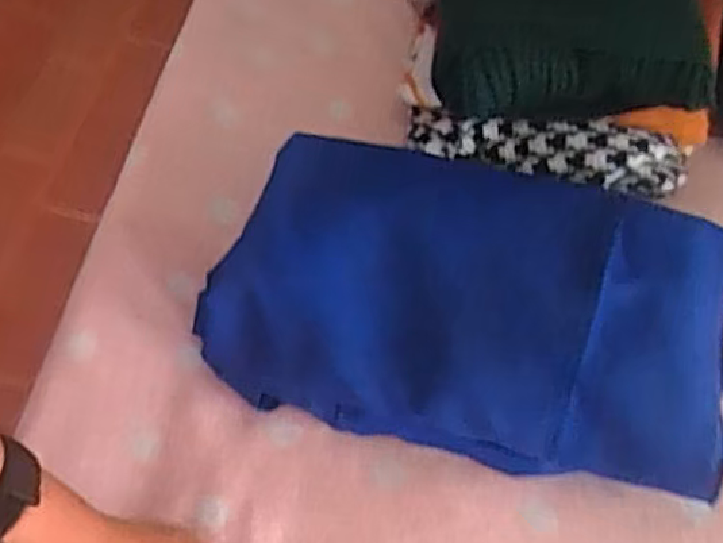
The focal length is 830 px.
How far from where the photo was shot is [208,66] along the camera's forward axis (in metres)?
0.761

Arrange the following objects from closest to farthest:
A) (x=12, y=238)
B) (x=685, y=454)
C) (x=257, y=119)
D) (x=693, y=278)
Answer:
(x=685, y=454) → (x=693, y=278) → (x=257, y=119) → (x=12, y=238)

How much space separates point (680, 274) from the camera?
0.550 m

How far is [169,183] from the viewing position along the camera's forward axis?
70.0 centimetres

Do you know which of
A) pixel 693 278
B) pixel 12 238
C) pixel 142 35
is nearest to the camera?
pixel 693 278

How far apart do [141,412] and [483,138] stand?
32.7cm

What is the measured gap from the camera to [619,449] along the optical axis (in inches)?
20.26

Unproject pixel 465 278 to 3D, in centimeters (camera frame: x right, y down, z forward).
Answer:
(6.8, 0.5, 53.9)

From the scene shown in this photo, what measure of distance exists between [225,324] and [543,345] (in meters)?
0.220

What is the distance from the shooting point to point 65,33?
1.411m

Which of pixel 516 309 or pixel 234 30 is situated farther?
pixel 234 30

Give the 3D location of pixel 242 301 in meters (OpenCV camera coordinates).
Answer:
(-0.082, 0.021, 0.575)

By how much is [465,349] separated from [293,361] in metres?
0.116

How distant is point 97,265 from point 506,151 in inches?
12.97

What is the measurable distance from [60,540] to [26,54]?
1.144 m

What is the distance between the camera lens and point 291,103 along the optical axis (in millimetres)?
739

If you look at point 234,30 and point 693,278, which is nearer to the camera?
point 693,278

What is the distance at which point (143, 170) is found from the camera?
2.311 ft

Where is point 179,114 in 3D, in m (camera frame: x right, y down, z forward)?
(-0.161, -0.139, 0.736)

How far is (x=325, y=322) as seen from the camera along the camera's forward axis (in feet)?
1.817

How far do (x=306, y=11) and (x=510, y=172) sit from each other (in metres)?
0.292

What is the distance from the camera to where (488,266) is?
0.537 m

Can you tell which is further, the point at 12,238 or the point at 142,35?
the point at 142,35
